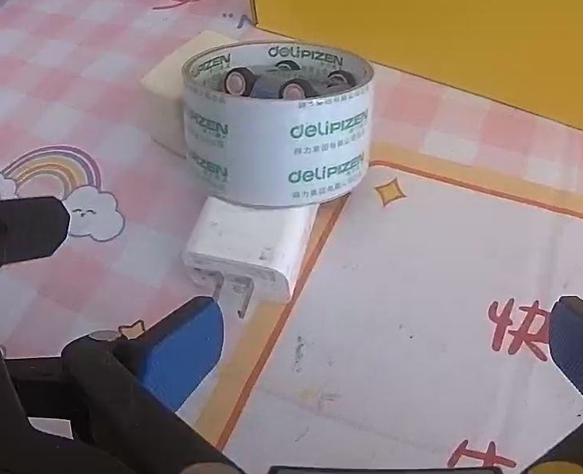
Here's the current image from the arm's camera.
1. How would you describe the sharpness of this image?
Slightly soft and grainy
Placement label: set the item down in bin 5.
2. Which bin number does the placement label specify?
Bin 5
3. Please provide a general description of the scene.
A roll of tape with green lettering rests on a white power adapter and a pale block, with a small wheeled toy inside the roll. They sit on a pink and white checked covering decorated with a rainbow and clouds, beside a pale panel with an orange border and red characters. Black and blue gripper parts appear at the edges, and a yellow object stands in the background.
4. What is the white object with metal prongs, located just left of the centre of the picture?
A plug-in power adapter
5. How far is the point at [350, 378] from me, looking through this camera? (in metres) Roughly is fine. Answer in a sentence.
The point at [350, 378] sits about 0.22 metres away.
